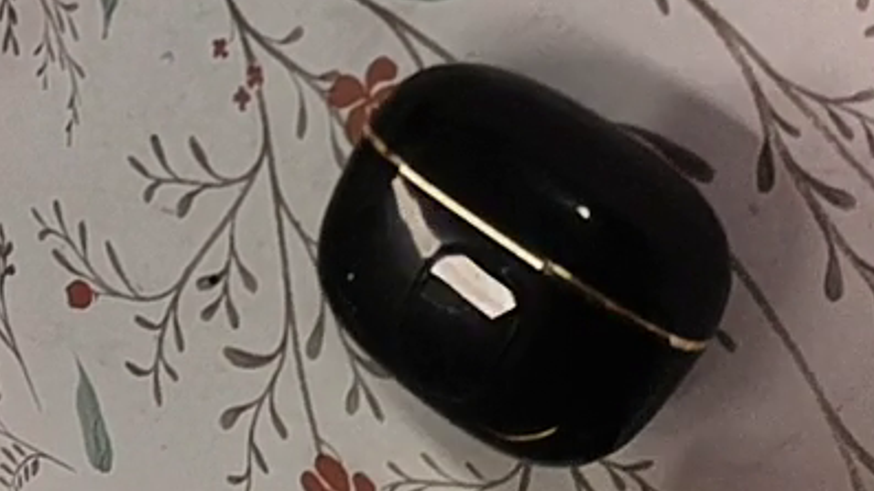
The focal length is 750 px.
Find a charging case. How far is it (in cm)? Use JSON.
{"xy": [520, 258], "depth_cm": 8.4}
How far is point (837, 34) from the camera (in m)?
0.083
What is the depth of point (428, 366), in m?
0.092
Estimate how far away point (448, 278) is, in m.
0.089
